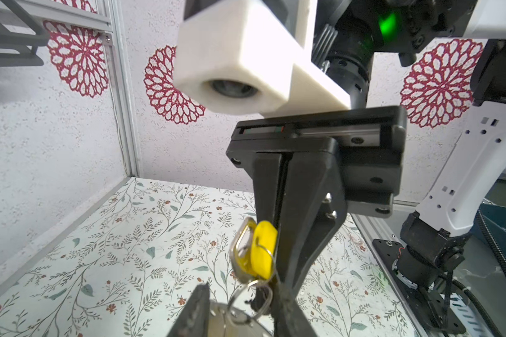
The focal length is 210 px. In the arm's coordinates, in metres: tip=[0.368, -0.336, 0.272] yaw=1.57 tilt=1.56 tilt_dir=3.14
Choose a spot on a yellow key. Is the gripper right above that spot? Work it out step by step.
Yellow key: pixel (261, 249)
Going straight down, the gripper lands at: (238, 295)
Offset right in the picture: about 0.009 m
Offset up in the picture: about 0.009 m
Picture right, in the arm's axes = (cos(yaw), sin(yaw)) = (cos(1.57), sin(1.57)) = (0.001, 1.000)
Picture up, in the arm's axes = (-sin(yaw), cos(yaw)) = (-1.000, 0.001)
Move = offset right * picture right + offset up * picture up = 0.009 * (0.001, 1.000) + 0.009 * (-1.000, 0.001) = (-0.009, 0.009) m
Goal = tip + move = (0.368, -0.336) + (-0.009, 0.009) = (0.359, -0.327) m
Length of the move = sqrt((-0.009)^2 + 0.009^2) = 0.013 m
Lined up (within 0.02 m)? 0.013 < 0.02, so yes
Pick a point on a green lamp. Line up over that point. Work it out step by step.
Green lamp: pixel (387, 21)
Going straight down, the gripper lands at: (238, 295)
Offset right in the picture: about 0.103 m
Offset up in the picture: about 0.120 m
Picture right, in the arm's axes = (cos(yaw), sin(yaw)) = (cos(1.57), sin(1.57)) = (0.001, 1.000)
Picture up, in the arm's axes = (-sin(yaw), cos(yaw)) = (-1.000, 0.001)
Move = offset right * picture right + offset up * picture up = 0.103 * (0.001, 1.000) + 0.120 * (-1.000, 0.001) = (-0.120, 0.103) m
Goal = tip + move = (0.368, -0.336) + (-0.120, 0.103) = (0.248, -0.233) m
Length of the move = sqrt((-0.120)^2 + 0.103^2) = 0.158 m
Lined up before the move (within 0.02 m)? 0.158 >= 0.02, so no
